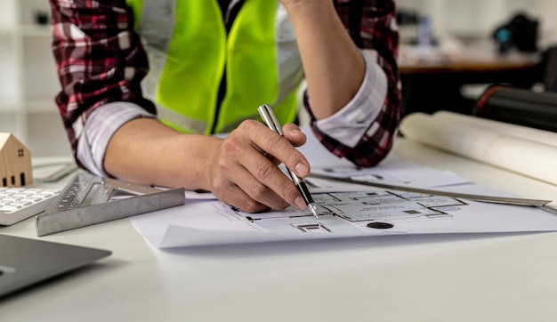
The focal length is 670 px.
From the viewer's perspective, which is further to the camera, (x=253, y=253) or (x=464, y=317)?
(x=253, y=253)

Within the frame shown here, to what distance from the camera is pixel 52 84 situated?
4184 mm

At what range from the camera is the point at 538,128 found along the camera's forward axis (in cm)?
98

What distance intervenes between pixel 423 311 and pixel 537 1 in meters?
5.85

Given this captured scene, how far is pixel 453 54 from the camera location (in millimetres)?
4133

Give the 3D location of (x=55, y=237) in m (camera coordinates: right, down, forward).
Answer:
(-0.20, 0.07, 0.60)

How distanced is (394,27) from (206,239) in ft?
2.18

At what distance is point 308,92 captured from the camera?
0.99 m

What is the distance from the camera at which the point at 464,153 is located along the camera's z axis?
1.02m

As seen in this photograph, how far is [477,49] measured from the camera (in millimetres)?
5648

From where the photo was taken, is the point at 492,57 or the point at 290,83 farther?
the point at 492,57

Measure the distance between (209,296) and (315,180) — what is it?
15.8 inches

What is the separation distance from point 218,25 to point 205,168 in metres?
0.44

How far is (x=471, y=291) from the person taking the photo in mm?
471

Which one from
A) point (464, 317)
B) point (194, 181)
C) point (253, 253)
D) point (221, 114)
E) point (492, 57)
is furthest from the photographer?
point (492, 57)

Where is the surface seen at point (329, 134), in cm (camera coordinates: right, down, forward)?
(8, -4, 98)

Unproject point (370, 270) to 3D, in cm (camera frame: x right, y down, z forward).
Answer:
(7, 8, 51)

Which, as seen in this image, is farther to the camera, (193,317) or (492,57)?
(492,57)

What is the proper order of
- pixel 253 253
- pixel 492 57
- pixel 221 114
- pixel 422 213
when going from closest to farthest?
pixel 253 253, pixel 422 213, pixel 221 114, pixel 492 57

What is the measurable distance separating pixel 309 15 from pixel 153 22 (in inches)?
12.8

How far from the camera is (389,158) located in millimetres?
1032

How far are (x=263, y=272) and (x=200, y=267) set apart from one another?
0.05 metres

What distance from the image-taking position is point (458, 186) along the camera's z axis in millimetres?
815
